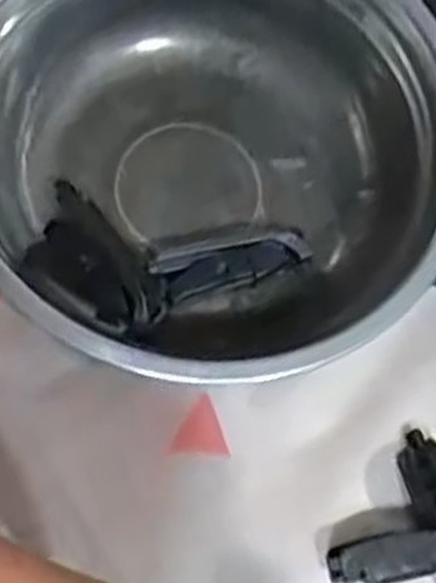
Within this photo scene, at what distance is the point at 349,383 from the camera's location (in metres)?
0.393

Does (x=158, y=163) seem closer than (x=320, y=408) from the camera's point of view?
No

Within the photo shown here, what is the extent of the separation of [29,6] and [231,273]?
5.44 inches

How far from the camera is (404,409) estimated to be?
39.5 cm

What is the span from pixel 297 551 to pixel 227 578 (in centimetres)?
3.0

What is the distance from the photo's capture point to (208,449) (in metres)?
0.365

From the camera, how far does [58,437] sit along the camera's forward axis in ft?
1.202

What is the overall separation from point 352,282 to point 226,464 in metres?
0.089

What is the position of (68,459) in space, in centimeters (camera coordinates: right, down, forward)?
(-5.9, 6.6, 36.3)

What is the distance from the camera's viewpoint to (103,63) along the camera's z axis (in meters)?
0.417

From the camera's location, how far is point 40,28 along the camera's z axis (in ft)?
1.305

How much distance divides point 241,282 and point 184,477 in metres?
0.089

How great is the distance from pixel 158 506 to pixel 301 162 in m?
0.171

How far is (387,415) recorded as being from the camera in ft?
1.287

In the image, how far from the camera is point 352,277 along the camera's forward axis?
1.268 feet

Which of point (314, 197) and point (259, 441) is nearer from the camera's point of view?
point (259, 441)

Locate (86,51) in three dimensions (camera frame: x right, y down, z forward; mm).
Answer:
(-57, -103, 413)

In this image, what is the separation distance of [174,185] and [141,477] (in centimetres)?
13.5

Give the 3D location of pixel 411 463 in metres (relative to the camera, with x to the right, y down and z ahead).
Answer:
(0.078, 0.069, 0.381)

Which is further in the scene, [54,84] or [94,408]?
[54,84]

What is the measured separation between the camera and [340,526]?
368mm
